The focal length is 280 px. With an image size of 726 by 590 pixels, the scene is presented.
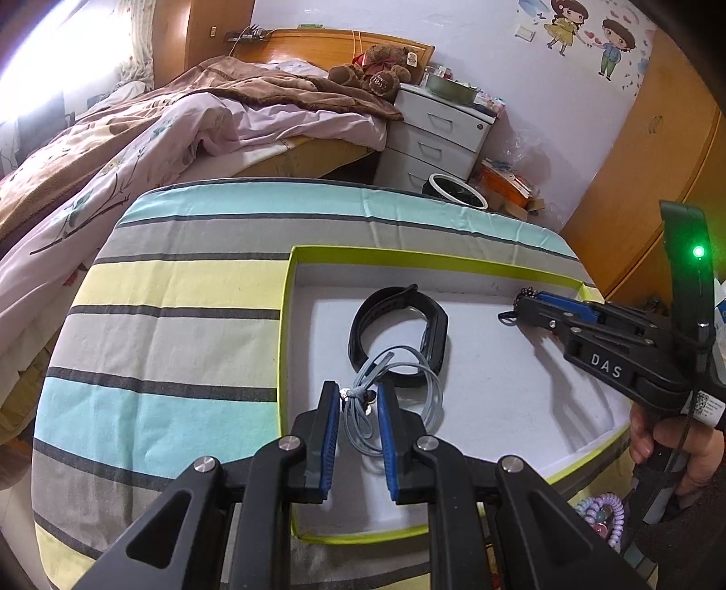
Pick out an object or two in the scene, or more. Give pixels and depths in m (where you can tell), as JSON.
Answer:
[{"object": "green-edged tray", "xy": [408, 261], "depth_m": 0.179}, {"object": "black band", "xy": [399, 336]}, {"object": "grey cord", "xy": [432, 386]}]

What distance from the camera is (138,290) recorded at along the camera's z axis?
0.149m

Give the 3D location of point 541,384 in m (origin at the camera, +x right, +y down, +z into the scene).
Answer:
(0.135, 0.050, 0.172)

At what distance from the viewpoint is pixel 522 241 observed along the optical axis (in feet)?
0.961

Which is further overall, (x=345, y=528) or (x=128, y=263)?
(x=128, y=263)

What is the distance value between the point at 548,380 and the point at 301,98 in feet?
3.127

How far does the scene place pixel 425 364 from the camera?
144 millimetres

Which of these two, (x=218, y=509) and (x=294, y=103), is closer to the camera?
(x=218, y=509)

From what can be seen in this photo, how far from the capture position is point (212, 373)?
13.3 cm

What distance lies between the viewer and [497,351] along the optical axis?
0.180 metres

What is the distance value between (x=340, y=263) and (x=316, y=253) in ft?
0.057

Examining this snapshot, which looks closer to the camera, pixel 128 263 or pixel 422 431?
pixel 422 431

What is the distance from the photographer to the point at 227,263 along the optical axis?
0.180m

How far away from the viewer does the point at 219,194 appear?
222mm

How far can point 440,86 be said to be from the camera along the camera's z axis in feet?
2.471

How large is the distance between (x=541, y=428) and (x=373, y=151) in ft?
3.753

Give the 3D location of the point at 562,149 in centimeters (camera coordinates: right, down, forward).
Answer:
(104.7, -86.8, 95.5)

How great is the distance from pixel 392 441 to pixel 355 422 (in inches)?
1.98
